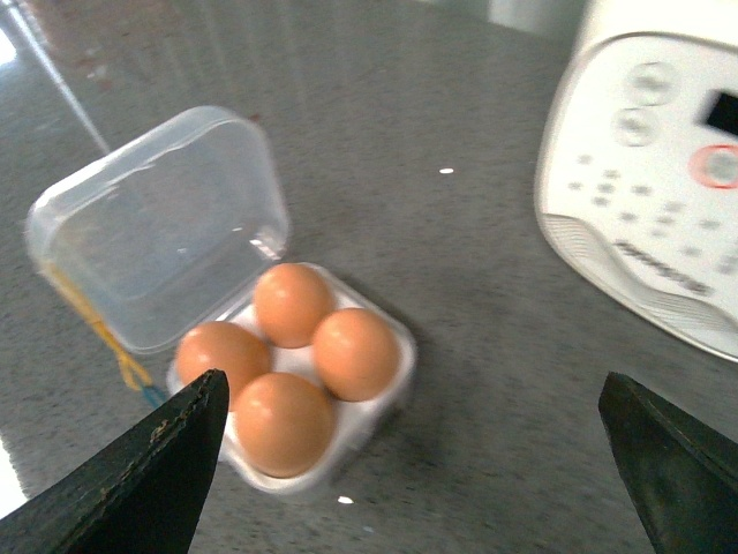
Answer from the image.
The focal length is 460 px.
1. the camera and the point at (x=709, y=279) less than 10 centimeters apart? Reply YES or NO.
NO
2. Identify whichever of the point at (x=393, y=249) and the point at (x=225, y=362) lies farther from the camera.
the point at (x=393, y=249)
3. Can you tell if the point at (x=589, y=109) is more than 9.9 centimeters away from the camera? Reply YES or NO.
YES
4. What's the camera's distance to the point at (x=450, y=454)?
22.7 centimeters
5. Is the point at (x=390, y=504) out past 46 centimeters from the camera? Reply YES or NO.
NO
